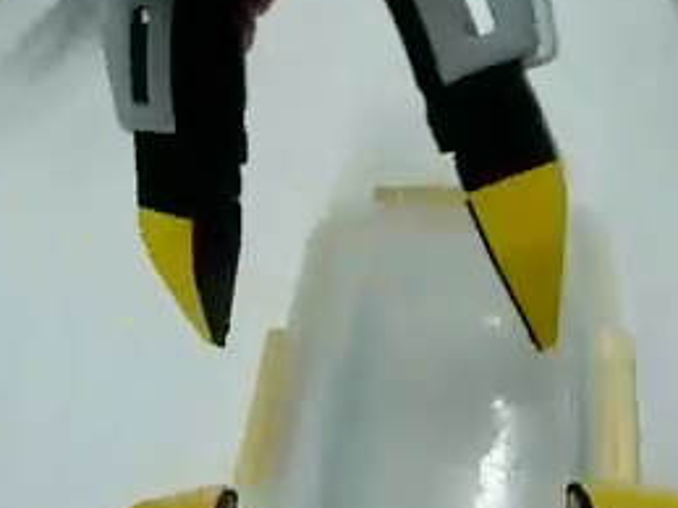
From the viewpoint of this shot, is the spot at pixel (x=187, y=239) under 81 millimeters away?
no

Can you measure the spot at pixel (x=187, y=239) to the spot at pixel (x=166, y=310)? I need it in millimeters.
~162 millimeters

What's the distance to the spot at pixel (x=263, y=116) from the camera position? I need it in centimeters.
It's about 37.9 centimeters away.

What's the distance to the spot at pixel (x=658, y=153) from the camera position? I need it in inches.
The depth is 10.7 inches.

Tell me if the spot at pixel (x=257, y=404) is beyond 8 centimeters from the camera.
yes

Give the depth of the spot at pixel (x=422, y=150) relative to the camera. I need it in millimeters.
Approximately 319 millimeters.

